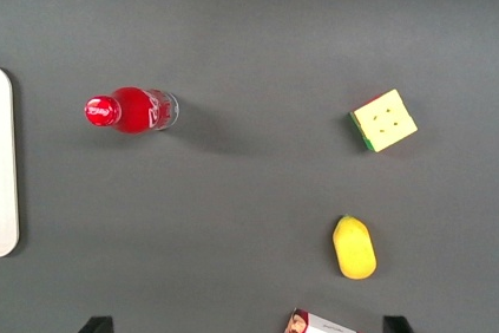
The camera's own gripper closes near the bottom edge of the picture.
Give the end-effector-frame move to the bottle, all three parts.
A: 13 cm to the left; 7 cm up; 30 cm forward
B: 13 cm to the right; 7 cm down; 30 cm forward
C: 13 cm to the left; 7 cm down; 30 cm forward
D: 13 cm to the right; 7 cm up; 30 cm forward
A
